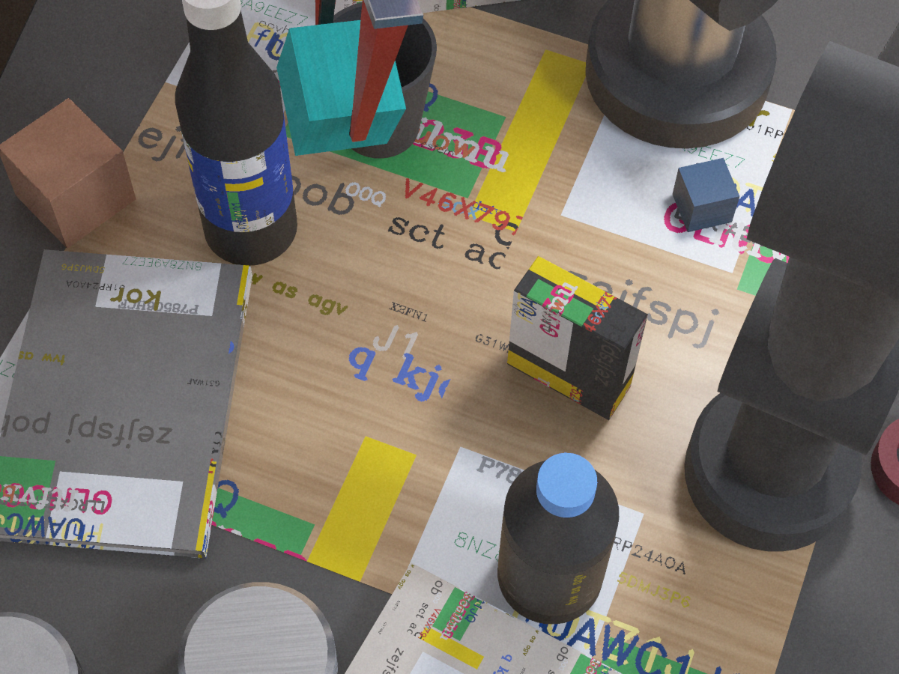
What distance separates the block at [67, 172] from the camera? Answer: About 1012 millimeters.
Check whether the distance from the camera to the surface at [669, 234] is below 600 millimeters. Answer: Nope.
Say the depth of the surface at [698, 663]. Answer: It's about 926 millimeters away.
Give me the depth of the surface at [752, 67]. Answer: Roughly 1082 millimeters from the viewpoint.
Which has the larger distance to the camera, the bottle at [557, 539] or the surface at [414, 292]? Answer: The surface at [414, 292], I'd say.
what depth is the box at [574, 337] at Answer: 938 millimeters, roughly.
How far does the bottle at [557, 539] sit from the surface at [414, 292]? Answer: It comes to 245 millimeters.
